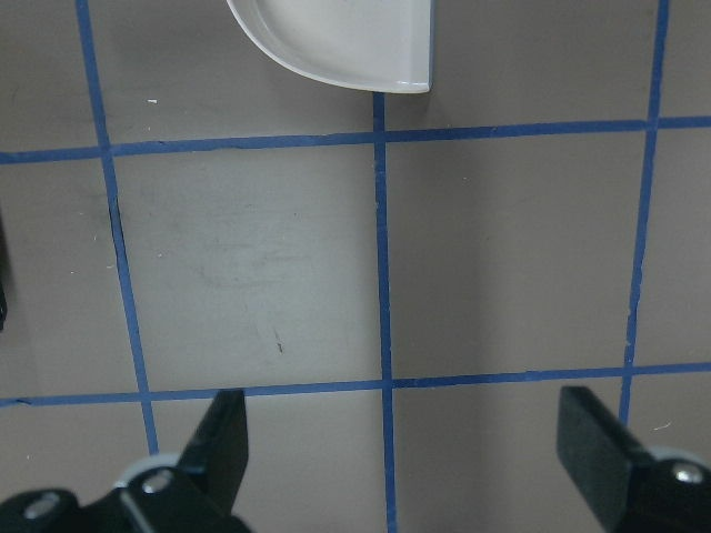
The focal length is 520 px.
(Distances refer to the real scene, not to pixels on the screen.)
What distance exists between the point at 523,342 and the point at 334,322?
185 millimetres

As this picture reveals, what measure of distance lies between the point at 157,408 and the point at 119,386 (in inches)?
1.64

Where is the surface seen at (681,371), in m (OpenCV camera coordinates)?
(0.318, 0.107, 0.519)

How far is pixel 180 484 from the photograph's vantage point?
0.312 feet

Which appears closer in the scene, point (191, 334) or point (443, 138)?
point (443, 138)

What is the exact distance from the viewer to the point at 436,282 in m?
0.49

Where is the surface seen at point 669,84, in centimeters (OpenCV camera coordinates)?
(26.3, -15.6, 44.7)

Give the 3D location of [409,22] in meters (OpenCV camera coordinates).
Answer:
(0.037, -0.200, 0.427)

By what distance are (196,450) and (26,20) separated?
46.3 centimetres

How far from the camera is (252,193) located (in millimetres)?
464

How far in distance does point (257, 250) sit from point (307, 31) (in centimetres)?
19.3

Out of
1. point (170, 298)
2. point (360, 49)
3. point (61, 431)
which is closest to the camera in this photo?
point (360, 49)

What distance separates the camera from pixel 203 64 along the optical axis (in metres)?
0.43

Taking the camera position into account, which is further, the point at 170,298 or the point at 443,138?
the point at 170,298

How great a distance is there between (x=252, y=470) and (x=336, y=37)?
16.75 inches

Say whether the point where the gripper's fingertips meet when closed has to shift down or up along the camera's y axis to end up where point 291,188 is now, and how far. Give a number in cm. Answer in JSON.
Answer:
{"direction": "up", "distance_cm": 10.7}

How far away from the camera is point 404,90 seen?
43.0 centimetres

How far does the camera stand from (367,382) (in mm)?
514

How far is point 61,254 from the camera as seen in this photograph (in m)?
0.47

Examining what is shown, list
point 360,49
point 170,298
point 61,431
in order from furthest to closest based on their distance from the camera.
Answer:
point 61,431
point 170,298
point 360,49

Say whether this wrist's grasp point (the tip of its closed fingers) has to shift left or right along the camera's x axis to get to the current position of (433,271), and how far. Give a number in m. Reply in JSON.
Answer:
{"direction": "right", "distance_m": 0.053}

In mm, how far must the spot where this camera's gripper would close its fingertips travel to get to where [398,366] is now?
358

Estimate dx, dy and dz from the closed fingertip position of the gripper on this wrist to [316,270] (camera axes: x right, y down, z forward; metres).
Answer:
(-0.056, -0.034, 0.324)

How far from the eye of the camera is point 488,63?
439mm

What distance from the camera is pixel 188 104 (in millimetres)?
443

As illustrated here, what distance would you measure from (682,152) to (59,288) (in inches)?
22.88

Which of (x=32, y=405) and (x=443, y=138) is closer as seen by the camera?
(x=443, y=138)
